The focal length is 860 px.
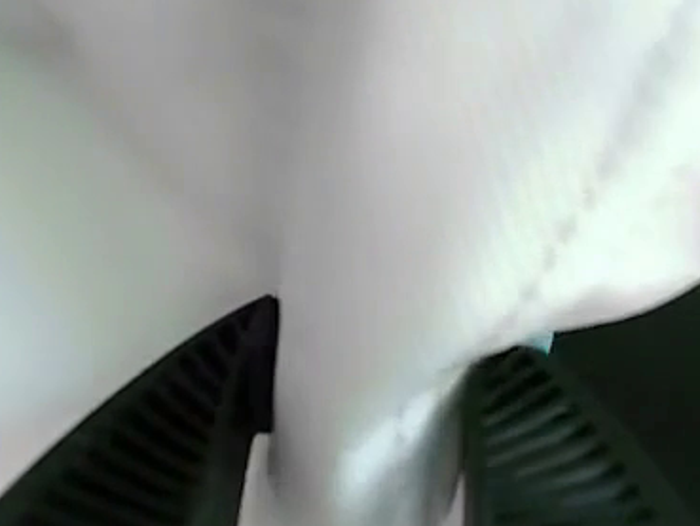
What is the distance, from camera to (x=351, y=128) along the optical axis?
11.6 centimetres

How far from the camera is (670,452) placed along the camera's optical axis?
22.4cm

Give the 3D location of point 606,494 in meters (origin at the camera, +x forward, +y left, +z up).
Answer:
(0.090, -0.026, -0.023)

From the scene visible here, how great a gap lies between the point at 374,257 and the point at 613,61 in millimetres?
41

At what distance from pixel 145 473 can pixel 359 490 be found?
35 millimetres

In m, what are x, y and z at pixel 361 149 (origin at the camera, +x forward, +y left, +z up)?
(0.116, -0.002, 0.015)

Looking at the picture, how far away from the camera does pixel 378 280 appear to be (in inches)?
4.55

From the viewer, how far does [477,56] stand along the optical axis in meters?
0.113

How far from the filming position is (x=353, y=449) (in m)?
0.118

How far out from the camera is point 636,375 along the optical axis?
218 mm

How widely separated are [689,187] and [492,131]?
2.9 cm

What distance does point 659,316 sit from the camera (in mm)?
221

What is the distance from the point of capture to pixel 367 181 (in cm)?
11.6

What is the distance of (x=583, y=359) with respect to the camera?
21.1 centimetres

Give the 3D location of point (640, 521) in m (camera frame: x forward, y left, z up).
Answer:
(0.087, -0.028, -0.025)

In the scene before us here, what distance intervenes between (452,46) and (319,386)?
0.049 meters

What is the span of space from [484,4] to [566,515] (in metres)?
0.064
